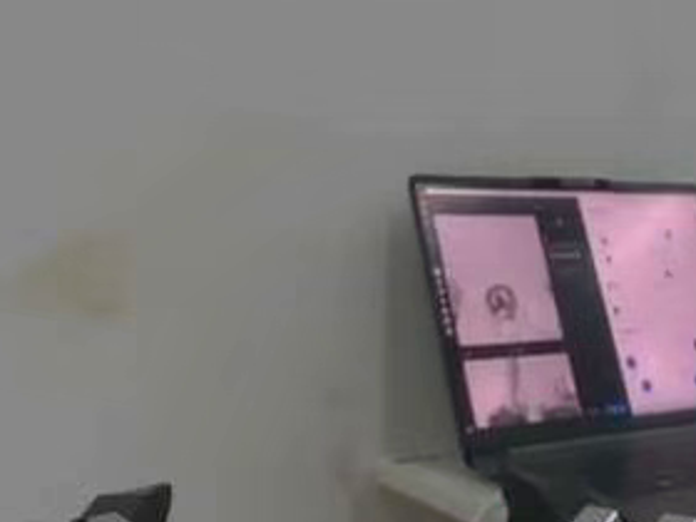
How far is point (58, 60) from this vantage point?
2.086 ft

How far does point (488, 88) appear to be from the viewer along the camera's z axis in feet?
2.699

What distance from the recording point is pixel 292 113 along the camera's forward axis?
72.6 cm

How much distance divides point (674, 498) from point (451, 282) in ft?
0.871

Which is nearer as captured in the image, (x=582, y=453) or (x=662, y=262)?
(x=582, y=453)

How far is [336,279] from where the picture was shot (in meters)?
0.738

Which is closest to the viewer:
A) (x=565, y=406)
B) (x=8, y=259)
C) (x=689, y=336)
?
(x=8, y=259)

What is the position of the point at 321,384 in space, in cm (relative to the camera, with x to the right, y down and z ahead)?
(-2.4, 11.0, 72.6)

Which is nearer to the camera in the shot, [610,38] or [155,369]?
[155,369]

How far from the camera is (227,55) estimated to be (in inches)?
27.61

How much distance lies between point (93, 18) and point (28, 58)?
0.062m

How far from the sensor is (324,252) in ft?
2.408

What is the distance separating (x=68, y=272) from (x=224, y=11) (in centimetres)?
25.8

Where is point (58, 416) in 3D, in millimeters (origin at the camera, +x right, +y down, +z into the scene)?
(-227, 121, 622)

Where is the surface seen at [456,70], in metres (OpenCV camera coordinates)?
(0.103, -0.182, 0.807)

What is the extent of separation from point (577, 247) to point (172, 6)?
438mm

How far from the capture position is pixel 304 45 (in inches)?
28.90

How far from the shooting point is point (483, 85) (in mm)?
820

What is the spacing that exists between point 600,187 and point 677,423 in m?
0.246

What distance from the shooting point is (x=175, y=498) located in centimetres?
66.2

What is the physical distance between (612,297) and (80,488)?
52.1 cm

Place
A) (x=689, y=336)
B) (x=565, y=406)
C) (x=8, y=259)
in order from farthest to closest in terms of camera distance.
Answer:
(x=689, y=336) > (x=565, y=406) > (x=8, y=259)

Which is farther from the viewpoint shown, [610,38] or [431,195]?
[610,38]
